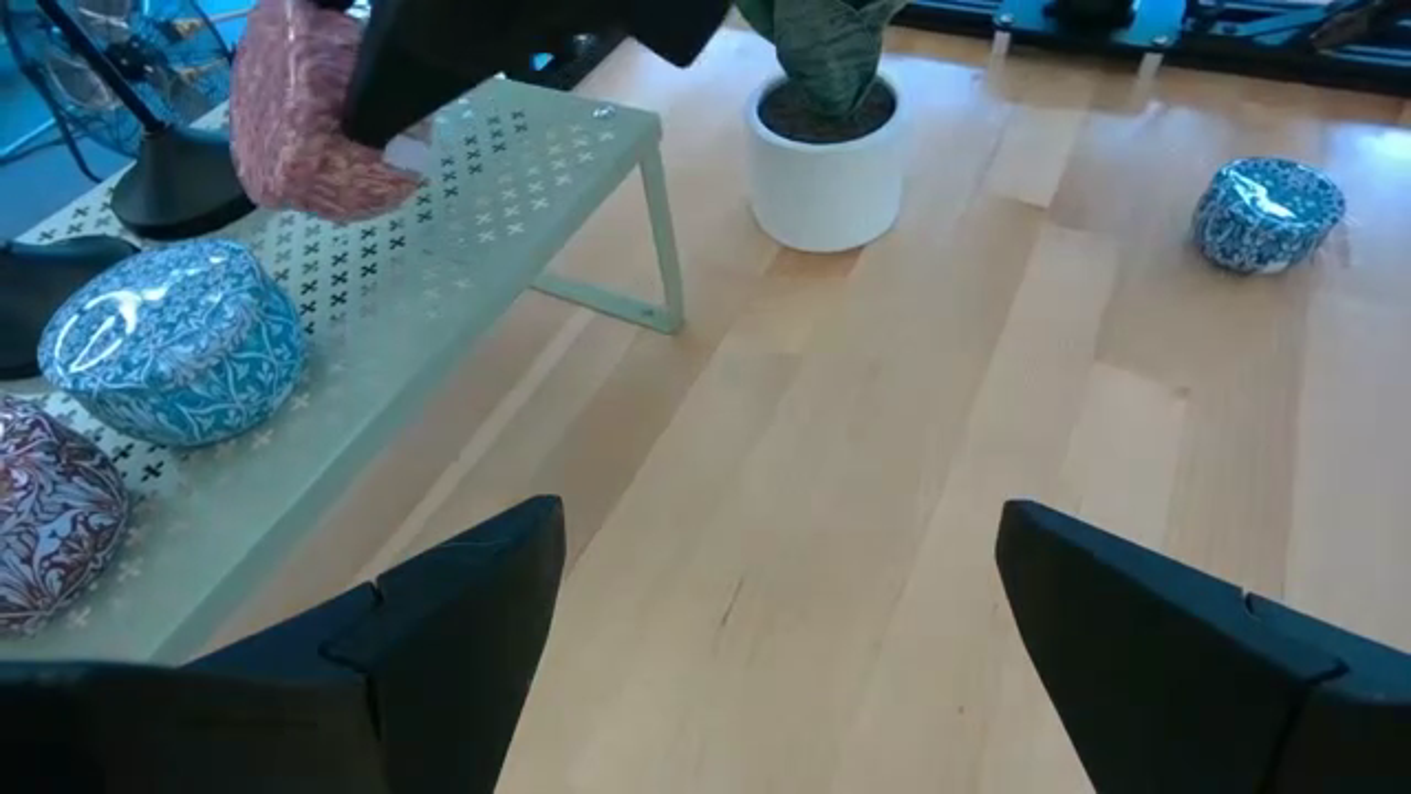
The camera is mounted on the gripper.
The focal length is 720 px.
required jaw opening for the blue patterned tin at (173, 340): 2.4 inches
